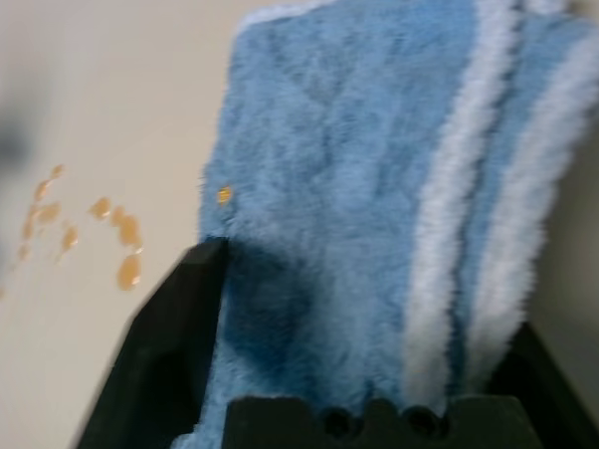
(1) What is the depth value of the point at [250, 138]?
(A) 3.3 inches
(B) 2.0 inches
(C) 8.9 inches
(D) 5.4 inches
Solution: D
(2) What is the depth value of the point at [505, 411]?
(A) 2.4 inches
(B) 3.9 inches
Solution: A
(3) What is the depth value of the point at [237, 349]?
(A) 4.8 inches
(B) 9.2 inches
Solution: A
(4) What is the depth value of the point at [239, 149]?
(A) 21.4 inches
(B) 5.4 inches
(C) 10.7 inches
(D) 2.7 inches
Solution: B
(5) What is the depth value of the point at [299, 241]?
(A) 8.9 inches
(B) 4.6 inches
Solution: B
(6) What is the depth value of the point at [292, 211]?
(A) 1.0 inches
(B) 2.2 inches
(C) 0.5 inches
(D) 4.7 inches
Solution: D
